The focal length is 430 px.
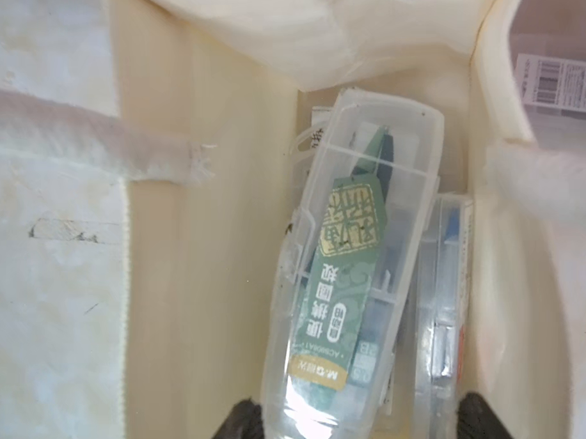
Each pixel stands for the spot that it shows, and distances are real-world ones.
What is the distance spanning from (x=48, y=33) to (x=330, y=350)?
256 millimetres

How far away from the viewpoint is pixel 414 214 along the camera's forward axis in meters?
0.156

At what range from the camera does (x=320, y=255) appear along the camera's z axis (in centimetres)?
16.3

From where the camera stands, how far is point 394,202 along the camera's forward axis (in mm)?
157

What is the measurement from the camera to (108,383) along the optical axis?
0.294 meters

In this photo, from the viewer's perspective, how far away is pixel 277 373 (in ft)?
0.570

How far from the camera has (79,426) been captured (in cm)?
30.1

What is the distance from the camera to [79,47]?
0.283 meters

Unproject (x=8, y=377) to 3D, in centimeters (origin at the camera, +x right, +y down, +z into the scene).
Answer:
(-17.4, 9.1, 31.1)

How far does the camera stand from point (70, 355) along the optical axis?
29.9 centimetres

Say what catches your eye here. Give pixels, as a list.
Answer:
- canvas bag [187, 276]

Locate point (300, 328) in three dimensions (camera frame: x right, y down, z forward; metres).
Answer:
(0.004, 0.038, 0.168)

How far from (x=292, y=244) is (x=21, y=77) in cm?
22.8
